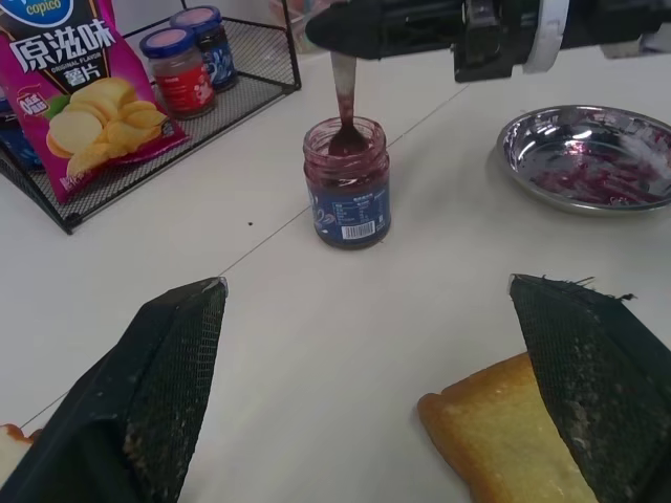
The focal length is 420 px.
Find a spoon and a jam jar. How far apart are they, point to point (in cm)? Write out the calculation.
Spoon: at (348, 141), depth ~ 25.7 cm
Jam jar: at (348, 188), depth ~ 26.2 cm
Gap across the image ~ 2.8 cm
Depth gap = 26.2 - 25.7 = 0.5 cm
Total distance = sqrt(gap across the image**2 + depth gap**2) = sqrt(2.8**2 + 0.5**2) = 2.8 cm
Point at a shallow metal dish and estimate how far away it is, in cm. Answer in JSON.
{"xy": [574, 154], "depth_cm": 34.0}
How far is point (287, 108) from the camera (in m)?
0.47
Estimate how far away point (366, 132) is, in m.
0.26
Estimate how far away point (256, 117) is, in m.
0.46
